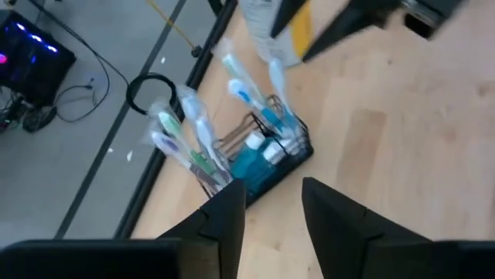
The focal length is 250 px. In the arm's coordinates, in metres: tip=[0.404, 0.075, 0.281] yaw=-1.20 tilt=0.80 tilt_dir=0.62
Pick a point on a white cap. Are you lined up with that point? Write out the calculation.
White cap: at (255, 139)
Spot straight below the gripper: (306, 232)
Error right in the image ~ -0.057 m
Error up in the image ~ 0.121 m
Image right, in the arm's axes = (cos(yaw), sin(yaw)) = (cos(-1.20), sin(-1.20)) = (0.362, -0.932)
Image up, in the arm's axes = (-sin(yaw), cos(yaw)) = (0.932, 0.362)
Move = error right * image right + error up * image up = -0.057 * (0.362, -0.932) + 0.121 * (0.932, 0.362) = (0.092, 0.097) m
New position = tip + move = (0.404, 0.075) + (0.092, 0.097) = (0.496, 0.172) m
Distance to move = sqrt(0.092**2 + 0.097**2) = 0.134 m
Lined up (within 0.02 m)? 0.134 >= 0.02, so no
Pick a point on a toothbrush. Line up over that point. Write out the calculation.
Toothbrush: at (237, 88)
Spot straight below the gripper: (306, 232)
Error right in the image ~ -0.052 m
Error up in the image ~ 0.135 m
Image right, in the arm's axes = (cos(yaw), sin(yaw)) = (cos(-1.20), sin(-1.20)) = (0.362, -0.932)
Image up, in the arm's axes = (-sin(yaw), cos(yaw)) = (0.932, 0.362)
Move = error right * image right + error up * image up = -0.052 * (0.362, -0.932) + 0.135 * (0.932, 0.362) = (0.107, 0.097) m
New position = tip + move = (0.404, 0.075) + (0.107, 0.097) = (0.511, 0.172) m
Distance to move = sqrt(0.107**2 + 0.097**2) = 0.144 m
Already lined up (within 0.02 m)? 0.144 >= 0.02, so no
